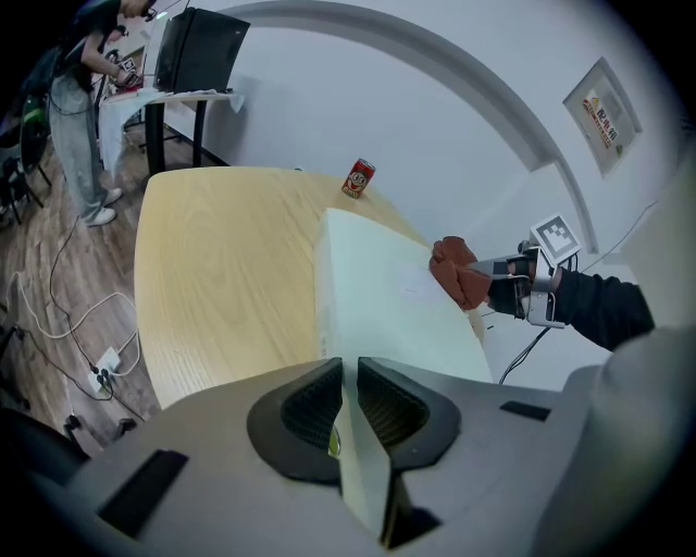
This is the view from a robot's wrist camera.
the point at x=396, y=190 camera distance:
0.915 meters
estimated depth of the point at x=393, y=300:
0.165 meters
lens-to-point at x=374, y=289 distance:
0.161 meters
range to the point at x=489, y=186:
0.684 meters
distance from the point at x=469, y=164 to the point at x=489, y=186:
0.172 meters
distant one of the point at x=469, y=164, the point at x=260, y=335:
The point at x=469, y=164
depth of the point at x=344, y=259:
0.163 meters
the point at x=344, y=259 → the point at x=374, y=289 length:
0.043 meters
